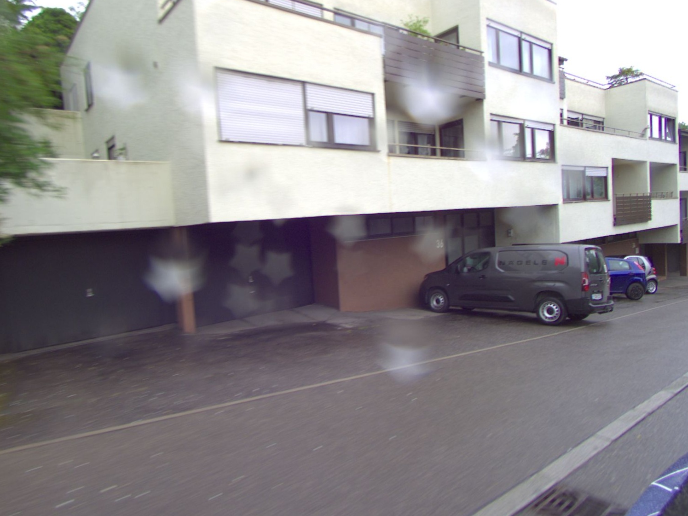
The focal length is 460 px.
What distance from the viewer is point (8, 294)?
26.7 ft

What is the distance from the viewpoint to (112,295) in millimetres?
9385

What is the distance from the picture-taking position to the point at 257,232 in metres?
11.8

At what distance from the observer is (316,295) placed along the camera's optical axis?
13.0 m

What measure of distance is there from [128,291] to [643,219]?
2159 cm

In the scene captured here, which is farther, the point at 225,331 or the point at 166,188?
the point at 225,331

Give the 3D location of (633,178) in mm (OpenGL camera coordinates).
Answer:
(13421, 3587, -22766)

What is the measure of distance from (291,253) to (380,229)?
2722 millimetres

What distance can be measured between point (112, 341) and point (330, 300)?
5718mm

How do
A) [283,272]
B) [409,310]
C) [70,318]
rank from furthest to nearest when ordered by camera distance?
[409,310], [283,272], [70,318]

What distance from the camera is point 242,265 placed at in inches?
452

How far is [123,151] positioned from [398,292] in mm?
8512

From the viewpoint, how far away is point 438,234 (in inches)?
591

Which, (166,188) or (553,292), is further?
(553,292)

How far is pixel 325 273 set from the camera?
497 inches

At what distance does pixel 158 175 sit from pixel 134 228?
3.78 ft

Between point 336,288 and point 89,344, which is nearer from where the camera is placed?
point 89,344

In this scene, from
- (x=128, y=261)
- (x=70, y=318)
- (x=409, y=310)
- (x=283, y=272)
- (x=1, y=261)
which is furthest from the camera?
(x=409, y=310)

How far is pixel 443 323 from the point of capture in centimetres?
1098

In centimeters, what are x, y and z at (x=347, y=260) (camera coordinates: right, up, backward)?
(8, -7, -1238)

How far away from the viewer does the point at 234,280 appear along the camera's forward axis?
11304 millimetres

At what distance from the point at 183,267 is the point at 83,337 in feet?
8.04

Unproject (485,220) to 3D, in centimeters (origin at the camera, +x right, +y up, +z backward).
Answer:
(536, 138, -1804)
